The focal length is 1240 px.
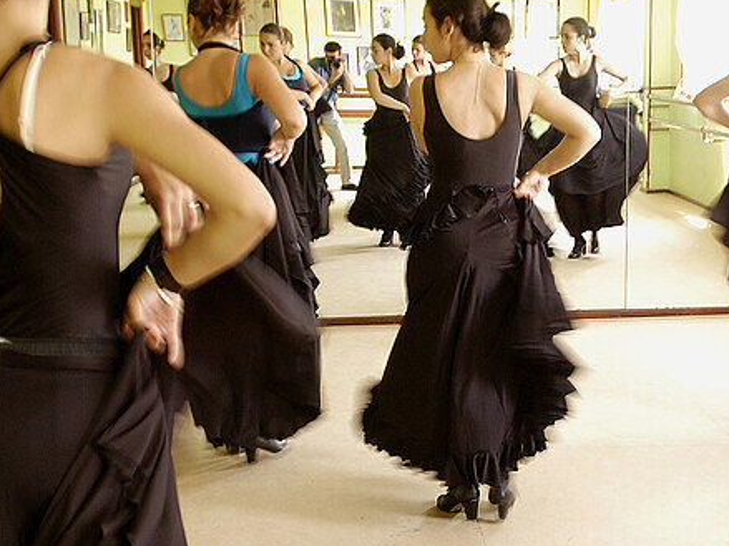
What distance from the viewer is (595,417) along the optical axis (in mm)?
5163

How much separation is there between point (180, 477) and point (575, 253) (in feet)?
13.1

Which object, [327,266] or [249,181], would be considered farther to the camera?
[327,266]

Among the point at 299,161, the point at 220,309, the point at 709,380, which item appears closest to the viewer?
the point at 220,309

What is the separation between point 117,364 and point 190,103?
10.9ft

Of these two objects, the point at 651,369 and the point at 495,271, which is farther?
the point at 651,369

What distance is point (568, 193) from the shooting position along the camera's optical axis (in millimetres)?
7704

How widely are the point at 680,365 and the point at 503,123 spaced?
253 cm

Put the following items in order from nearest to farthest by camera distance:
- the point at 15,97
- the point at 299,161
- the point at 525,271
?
the point at 15,97
the point at 525,271
the point at 299,161

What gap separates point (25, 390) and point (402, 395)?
7.53 ft

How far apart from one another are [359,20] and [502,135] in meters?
2.77

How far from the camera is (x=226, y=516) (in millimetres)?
4227

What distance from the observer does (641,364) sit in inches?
239

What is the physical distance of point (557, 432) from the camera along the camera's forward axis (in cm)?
496

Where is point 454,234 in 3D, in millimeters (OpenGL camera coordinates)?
(287, 120, -3952)

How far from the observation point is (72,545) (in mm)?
1839

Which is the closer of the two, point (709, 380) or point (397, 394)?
point (397, 394)

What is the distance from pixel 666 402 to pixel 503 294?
173cm

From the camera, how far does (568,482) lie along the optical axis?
14.3 ft

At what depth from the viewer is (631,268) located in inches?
290

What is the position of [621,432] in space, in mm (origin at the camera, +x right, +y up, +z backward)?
(1041, -644, -4925)

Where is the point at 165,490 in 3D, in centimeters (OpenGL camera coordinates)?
(-30, -33, -193)

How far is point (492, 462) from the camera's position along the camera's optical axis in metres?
3.98
